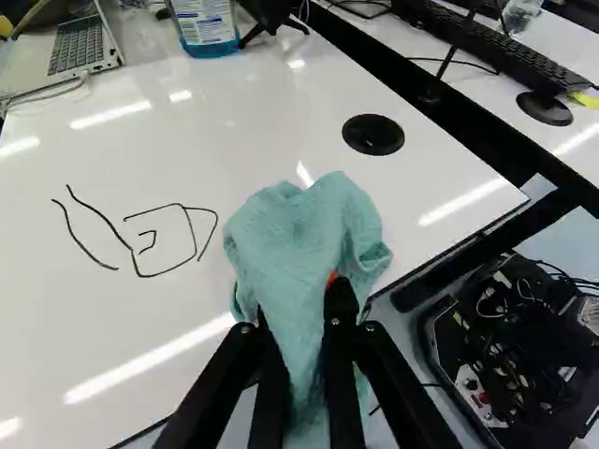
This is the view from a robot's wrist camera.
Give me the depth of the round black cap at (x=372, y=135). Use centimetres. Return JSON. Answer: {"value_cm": 31.8}
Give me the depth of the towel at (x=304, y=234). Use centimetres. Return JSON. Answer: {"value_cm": 15.0}
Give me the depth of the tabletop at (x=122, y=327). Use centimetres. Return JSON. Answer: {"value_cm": 19.3}
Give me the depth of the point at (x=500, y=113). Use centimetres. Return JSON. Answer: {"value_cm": 33.9}
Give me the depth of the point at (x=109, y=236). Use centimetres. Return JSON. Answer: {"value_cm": 23.7}
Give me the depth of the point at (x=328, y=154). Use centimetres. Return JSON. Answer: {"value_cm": 30.0}
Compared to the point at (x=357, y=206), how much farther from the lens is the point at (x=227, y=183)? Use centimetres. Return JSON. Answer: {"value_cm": 10.6}
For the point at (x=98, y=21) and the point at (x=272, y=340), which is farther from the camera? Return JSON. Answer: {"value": "point at (x=98, y=21)"}
